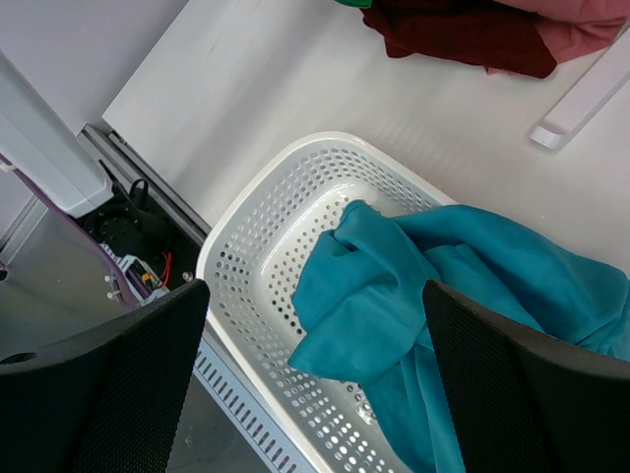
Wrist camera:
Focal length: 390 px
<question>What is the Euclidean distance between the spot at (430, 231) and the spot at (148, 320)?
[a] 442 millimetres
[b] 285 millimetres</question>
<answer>b</answer>
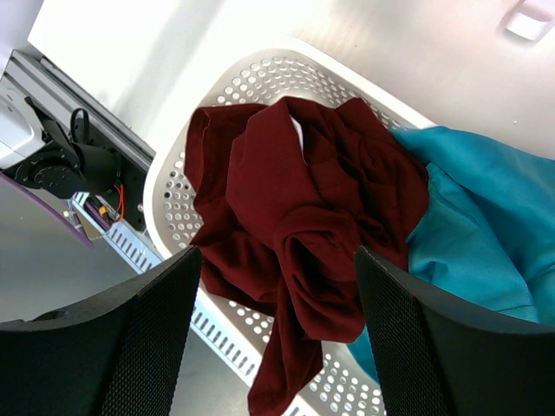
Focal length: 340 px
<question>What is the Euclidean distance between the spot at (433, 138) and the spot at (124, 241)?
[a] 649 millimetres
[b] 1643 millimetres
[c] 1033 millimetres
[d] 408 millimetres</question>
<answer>d</answer>
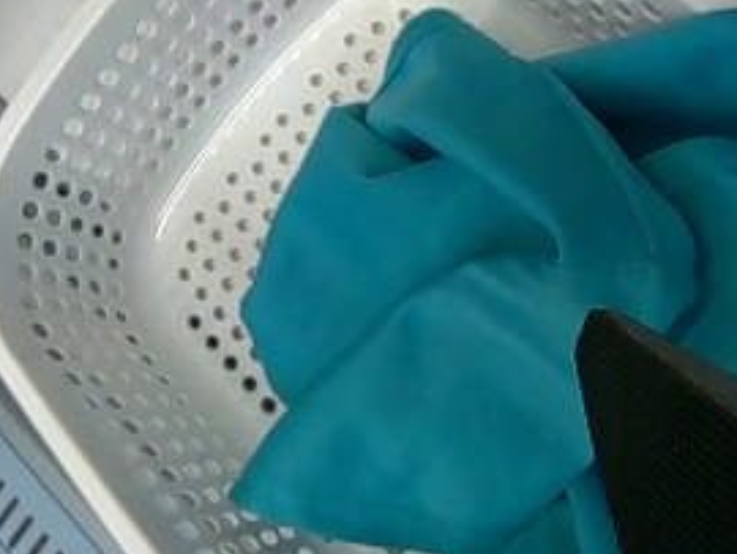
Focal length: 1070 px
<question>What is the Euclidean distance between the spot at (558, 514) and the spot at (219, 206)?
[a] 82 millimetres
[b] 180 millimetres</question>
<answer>b</answer>
